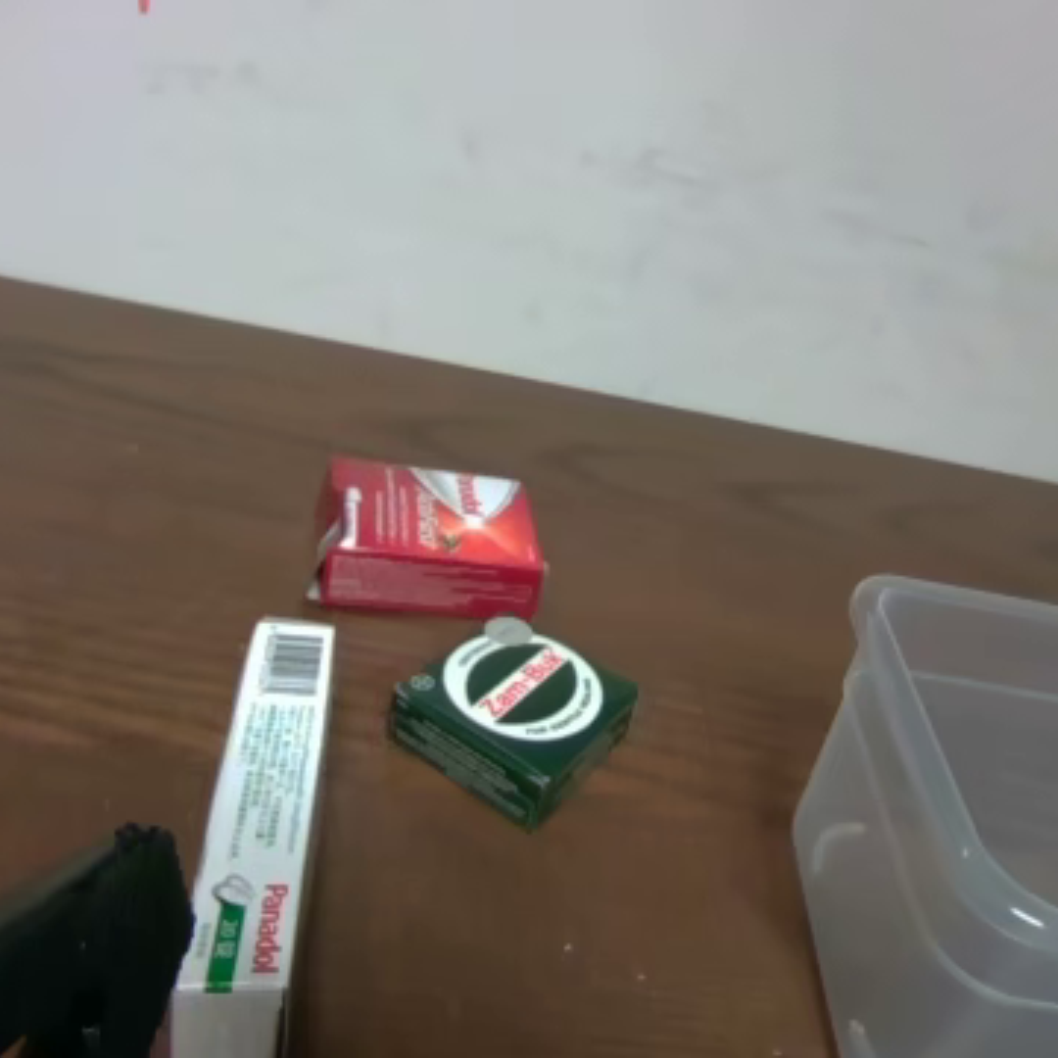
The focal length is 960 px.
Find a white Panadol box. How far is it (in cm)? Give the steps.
Position in the image: (260, 836)
Edges: (206, 833), (310, 852)
Apparent size = √((310 - 206)² + (852 - 833)²) = 106 px
Physical size ≈ 2.5 cm
Depth = focal length × physical size / apparent size = 960 × 2.5 / 106 = 22.6 cm
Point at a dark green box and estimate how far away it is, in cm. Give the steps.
Position in the image: (512, 715)
Edges: (438, 662), (592, 765)
Apparent size = √((592 - 438)² + (765 - 662)²) = 185 px
Physical size ≈ 6.4 cm
Depth = focal length × physical size / apparent size = 960 × 6.4 / 185 = 33.2 cm
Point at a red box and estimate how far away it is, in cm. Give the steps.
Position in the image: (427, 533)
Edges: (322, 529), (538, 551)
Apparent size = √((538 - 322)² + (551 - 529)²) = 217 px
Physical size ≈ 8.6 cm
Depth = focal length × physical size / apparent size = 960 × 8.6 / 217 = 38.0 cm
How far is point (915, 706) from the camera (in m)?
0.25
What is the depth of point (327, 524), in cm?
39.1
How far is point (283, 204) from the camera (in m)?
0.55
